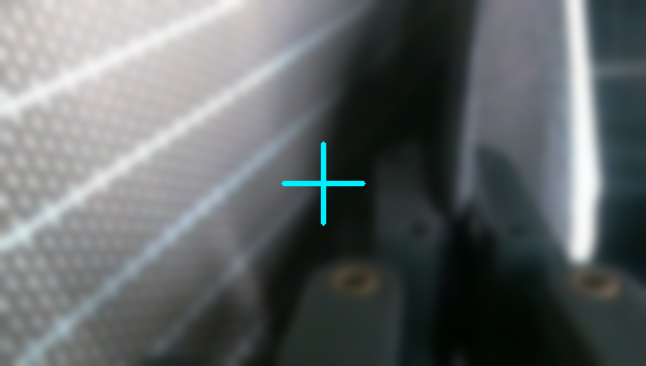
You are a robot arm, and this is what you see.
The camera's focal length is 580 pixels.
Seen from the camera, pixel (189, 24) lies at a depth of 3.5in.
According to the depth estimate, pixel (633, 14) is 58.4in from the camera.
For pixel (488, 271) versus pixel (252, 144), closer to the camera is pixel (488, 271).
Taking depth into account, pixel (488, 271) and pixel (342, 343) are 1.1in apart.
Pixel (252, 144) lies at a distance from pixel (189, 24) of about 0.9in.
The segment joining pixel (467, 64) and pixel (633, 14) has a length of 66.1in.
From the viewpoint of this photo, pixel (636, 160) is 61.9in away.
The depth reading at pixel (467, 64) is 3.7in.
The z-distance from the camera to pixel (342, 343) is 2.4in.
